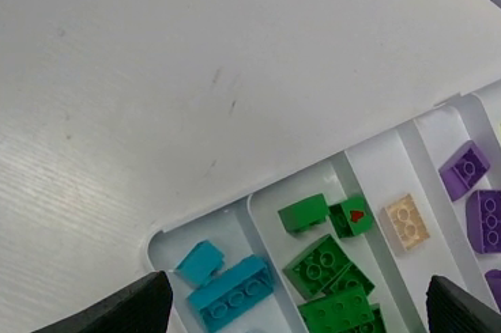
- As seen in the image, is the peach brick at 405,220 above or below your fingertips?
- above
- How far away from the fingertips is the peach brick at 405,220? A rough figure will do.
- approximately 35 cm
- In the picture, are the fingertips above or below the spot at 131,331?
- above
